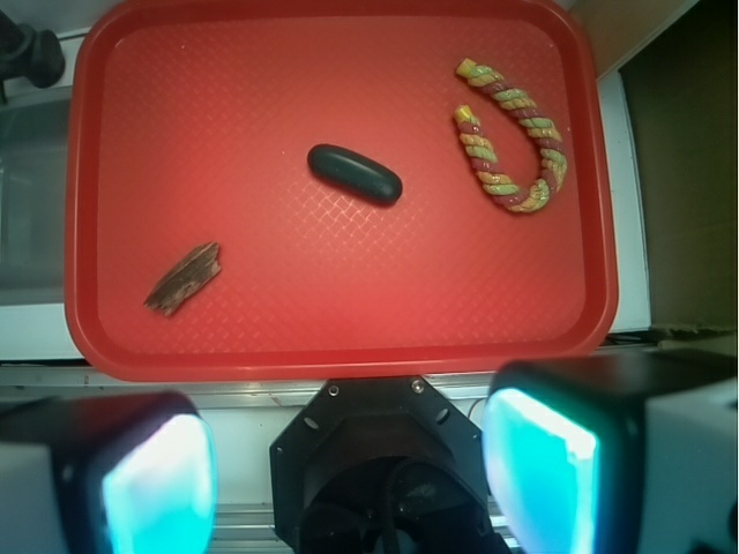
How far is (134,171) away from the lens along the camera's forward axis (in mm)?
284

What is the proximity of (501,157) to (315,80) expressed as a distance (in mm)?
156

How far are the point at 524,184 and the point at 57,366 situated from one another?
1.270 ft

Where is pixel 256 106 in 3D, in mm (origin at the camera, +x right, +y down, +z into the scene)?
(-73, -136, 289)

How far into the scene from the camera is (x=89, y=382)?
0.278 m

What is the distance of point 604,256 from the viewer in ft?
0.910

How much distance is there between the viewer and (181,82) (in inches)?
11.41

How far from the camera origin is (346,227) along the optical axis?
0.936 ft

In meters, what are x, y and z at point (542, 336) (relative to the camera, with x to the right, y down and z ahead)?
(0.145, 0.041, 0.284)

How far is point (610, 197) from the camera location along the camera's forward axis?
281 millimetres

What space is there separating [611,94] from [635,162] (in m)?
0.061

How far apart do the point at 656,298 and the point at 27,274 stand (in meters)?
0.499

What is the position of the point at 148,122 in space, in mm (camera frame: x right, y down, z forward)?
(-158, -125, 287)

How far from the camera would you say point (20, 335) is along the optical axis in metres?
0.279

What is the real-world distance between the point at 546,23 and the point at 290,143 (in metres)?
0.233

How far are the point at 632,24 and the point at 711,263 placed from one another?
18.1 cm

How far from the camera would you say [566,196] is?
290 millimetres

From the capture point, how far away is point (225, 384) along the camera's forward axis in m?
0.276
